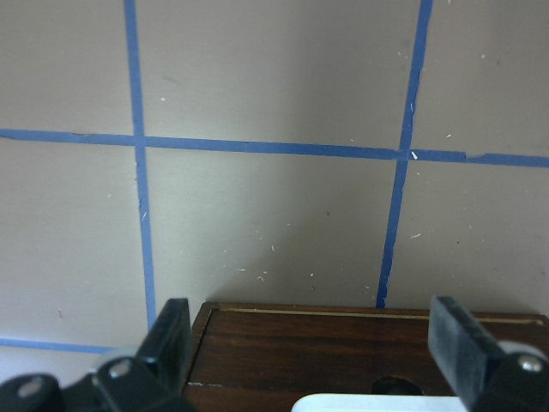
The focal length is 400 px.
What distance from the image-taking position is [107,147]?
14.55 inches

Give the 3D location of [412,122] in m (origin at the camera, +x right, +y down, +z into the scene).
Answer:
(0.113, -0.072, 0.348)

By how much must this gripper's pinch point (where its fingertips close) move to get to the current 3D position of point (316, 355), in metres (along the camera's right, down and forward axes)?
(0.018, 0.090, 0.183)

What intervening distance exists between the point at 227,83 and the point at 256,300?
0.705 feet

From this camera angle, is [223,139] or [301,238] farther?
[301,238]

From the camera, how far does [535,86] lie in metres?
0.333

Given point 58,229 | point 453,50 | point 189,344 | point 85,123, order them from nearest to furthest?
point 189,344 → point 453,50 → point 85,123 → point 58,229

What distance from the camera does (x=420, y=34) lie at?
0.325 meters

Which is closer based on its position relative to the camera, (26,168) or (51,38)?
(51,38)

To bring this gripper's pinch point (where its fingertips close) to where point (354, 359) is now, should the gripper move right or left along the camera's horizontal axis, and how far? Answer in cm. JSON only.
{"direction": "right", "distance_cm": 5.1}

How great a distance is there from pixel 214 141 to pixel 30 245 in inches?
8.80

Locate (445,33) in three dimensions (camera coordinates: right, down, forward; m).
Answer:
(0.133, -0.139, 0.324)

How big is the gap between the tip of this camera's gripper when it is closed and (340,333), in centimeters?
23.1

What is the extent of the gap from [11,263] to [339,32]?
15.50 inches

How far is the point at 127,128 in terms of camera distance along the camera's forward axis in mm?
363

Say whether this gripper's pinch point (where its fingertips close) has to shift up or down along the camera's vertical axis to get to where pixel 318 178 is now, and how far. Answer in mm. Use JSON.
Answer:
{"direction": "up", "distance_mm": 63}

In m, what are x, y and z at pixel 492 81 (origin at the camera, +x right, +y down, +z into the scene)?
(0.176, -0.103, 0.333)

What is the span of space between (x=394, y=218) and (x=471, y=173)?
0.078 metres

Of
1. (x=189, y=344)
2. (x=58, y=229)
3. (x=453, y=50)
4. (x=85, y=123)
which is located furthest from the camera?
(x=58, y=229)

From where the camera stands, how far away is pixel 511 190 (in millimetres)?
362

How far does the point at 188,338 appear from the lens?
0.140 metres

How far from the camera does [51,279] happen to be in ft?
1.372

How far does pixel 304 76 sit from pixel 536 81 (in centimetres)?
19.3

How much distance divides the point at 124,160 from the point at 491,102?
329 millimetres

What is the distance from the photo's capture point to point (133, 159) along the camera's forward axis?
1.220 feet

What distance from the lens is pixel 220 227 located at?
389 millimetres

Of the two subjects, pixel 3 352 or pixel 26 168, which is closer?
pixel 26 168
